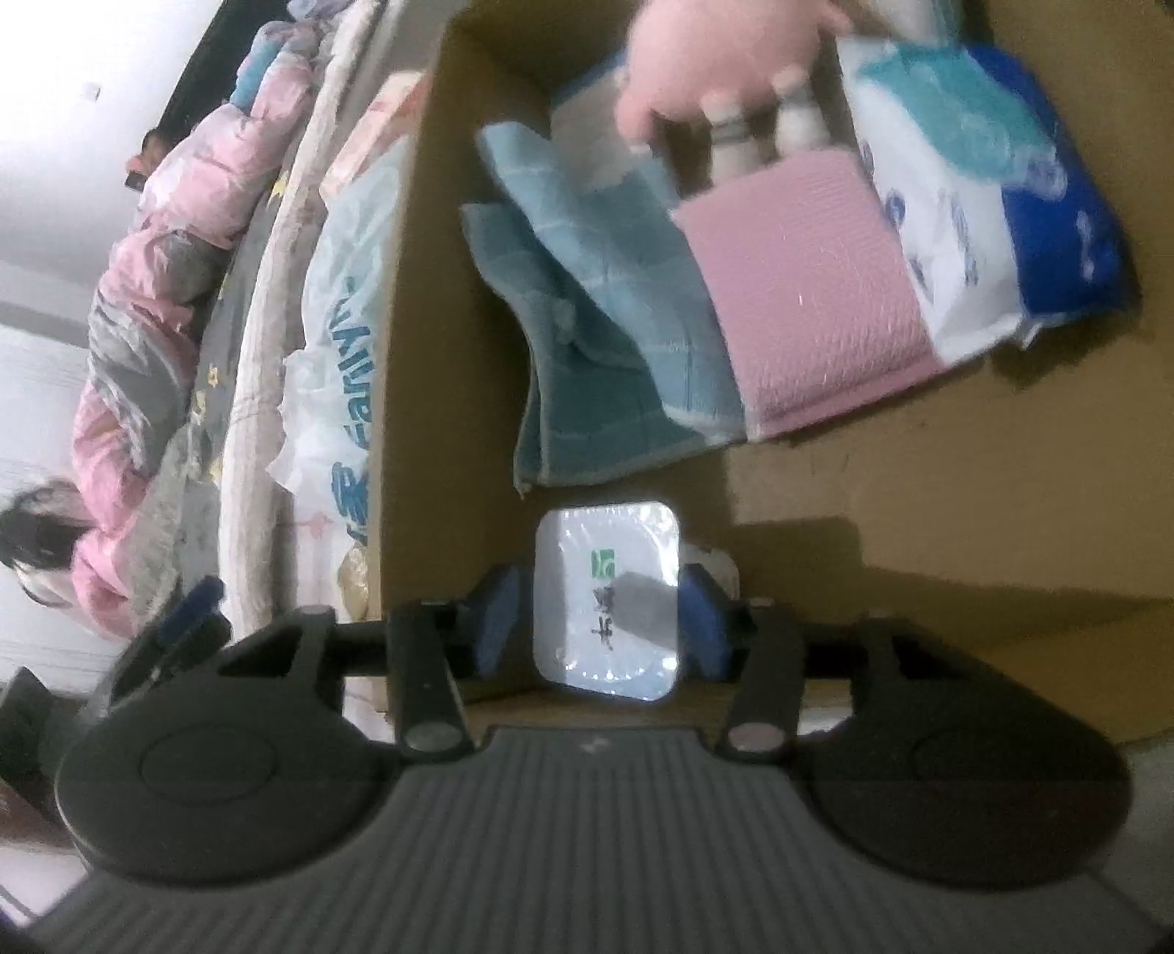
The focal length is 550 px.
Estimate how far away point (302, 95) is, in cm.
77.0
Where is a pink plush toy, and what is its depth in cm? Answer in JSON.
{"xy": [719, 61], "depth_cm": 19.8}
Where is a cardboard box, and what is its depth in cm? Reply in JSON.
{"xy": [1000, 505], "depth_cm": 15.5}
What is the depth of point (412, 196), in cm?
21.0
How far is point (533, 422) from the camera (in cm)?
22.1
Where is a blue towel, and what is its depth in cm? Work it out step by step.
Pixel: (633, 385)
Opposite edges: (513, 310), (699, 273)
Size in the image = √((699 - 513)² + (310 - 273)²) = 190 px
True size ≈ 7.7 cm
Depth = focal length × true size / size in the image = 550 × 7.7 / 190 = 22.3 cm
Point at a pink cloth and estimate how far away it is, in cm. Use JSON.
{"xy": [797, 249], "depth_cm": 18.7}
